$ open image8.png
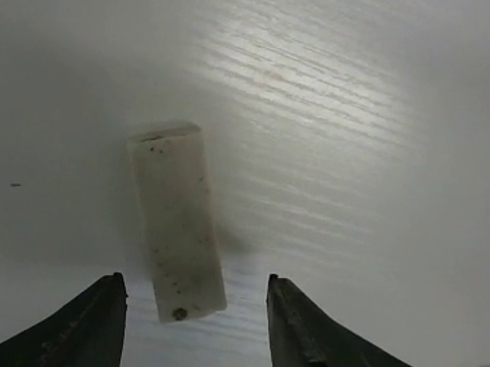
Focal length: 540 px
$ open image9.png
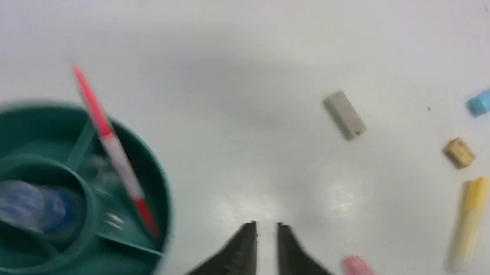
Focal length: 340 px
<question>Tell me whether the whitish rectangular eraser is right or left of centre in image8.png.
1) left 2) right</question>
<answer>1) left</answer>
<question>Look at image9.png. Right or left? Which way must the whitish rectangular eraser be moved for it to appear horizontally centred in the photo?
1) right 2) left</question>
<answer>2) left</answer>
